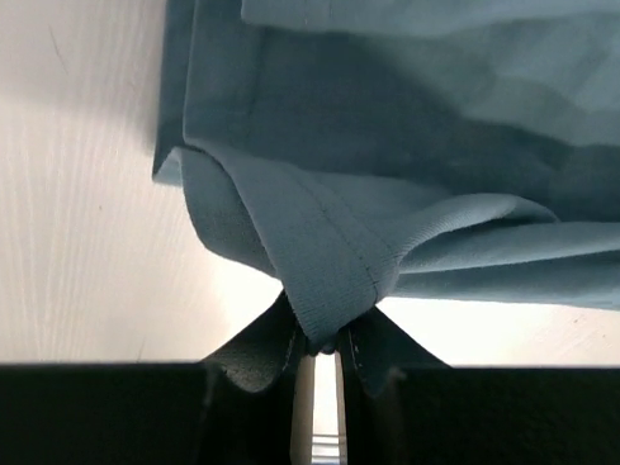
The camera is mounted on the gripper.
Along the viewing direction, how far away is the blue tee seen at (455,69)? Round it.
~17 cm.
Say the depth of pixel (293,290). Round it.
~11 cm.
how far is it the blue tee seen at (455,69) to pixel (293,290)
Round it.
~11 cm.
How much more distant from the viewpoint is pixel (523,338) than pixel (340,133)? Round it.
~14 cm.
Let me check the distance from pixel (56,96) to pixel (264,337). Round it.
~13 cm.
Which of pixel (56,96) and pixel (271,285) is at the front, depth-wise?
Pixel (56,96).
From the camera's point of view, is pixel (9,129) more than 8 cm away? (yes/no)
Yes.
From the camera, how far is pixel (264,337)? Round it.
~9 cm.
